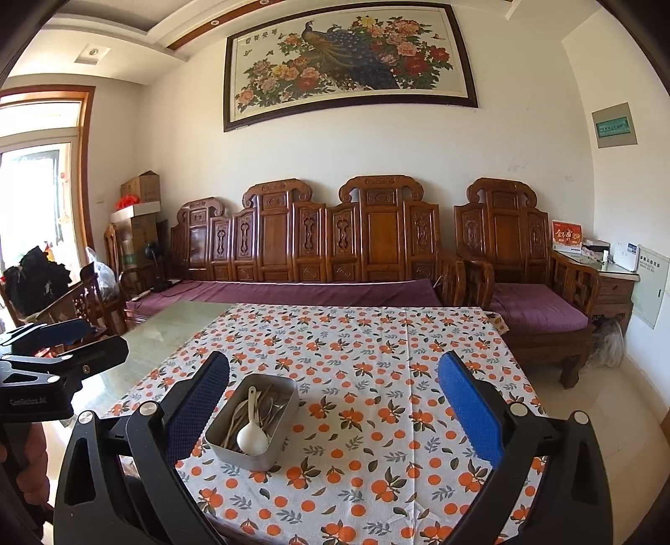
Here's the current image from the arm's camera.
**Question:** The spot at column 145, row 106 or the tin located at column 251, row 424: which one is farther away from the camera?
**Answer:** the spot at column 145, row 106

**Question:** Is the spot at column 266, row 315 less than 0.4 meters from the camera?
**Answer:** no

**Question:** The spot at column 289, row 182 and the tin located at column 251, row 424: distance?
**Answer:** 1.53 meters

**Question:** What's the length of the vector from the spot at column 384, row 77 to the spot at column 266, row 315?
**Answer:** 1.60 meters

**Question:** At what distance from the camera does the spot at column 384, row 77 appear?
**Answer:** 1.26 meters

